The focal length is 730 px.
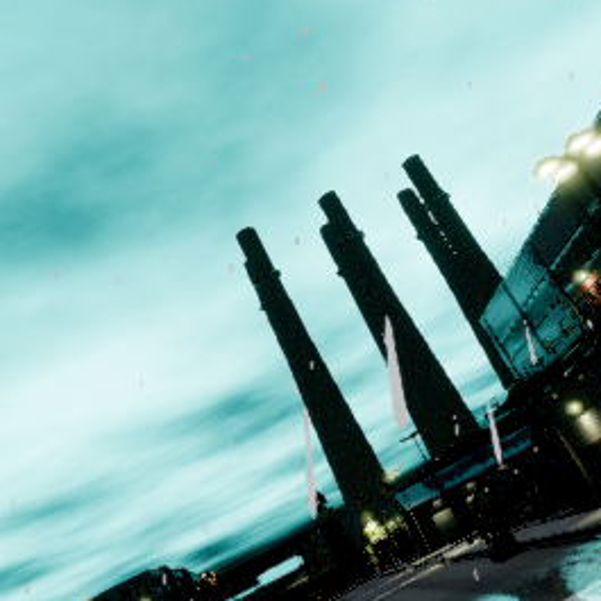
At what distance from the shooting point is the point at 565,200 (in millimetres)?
41193

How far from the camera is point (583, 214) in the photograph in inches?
1579

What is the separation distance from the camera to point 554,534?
111 ft

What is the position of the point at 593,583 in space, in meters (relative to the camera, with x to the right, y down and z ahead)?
(7.20, 6.73, 19.31)

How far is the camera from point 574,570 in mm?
23013

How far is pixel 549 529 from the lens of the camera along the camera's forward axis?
124 feet

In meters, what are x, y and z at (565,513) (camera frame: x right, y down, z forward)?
(15.49, 11.91, 45.12)

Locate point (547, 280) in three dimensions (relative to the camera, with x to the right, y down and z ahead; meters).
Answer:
(16.21, -1.77, 48.19)

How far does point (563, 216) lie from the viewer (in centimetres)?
4271

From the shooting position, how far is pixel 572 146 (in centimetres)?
2163

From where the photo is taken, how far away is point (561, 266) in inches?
1821

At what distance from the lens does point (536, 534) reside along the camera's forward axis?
39.6 metres
